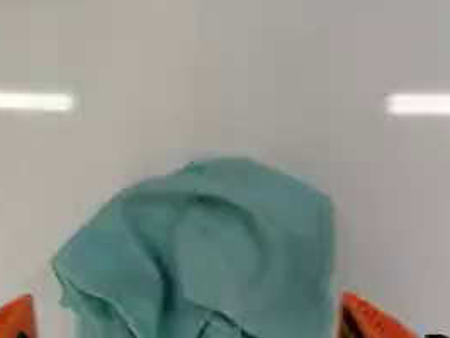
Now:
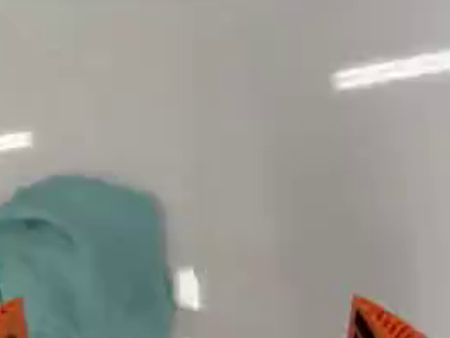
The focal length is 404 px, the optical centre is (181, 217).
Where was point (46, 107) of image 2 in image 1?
[224, 82]
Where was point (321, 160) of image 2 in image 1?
out of view
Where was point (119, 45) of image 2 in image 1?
[314, 31]
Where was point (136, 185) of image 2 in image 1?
[310, 182]
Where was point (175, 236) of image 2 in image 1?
[344, 243]
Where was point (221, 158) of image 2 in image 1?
[408, 172]
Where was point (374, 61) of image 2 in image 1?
out of view
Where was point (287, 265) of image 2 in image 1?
out of view
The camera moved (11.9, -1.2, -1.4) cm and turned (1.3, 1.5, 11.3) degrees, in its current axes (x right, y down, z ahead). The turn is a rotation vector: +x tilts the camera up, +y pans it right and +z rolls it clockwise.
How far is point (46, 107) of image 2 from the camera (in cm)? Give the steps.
Same point in image 1: (224, 82)
Lens distortion: small
Without the rotation = (224, 82) rotated by (-1.3, -1.5, -11.3) degrees = (187, 88)
Shift in x = 187 - 46 = 141 px
Pixels from centre = 187 - 181 = 6 px
Depth = (focal length * move right - pixels from centre * move ahead) / shift = (404 * 11.9 - 6 * (-1.4)) / 141 = (4807.6 - (-8.4)) / 141 = 4816 / 141 = 34.2 cm
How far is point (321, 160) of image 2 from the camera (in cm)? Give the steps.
Same point in image 1: out of view, so can't triangulate
Depth: about 30.6 cm
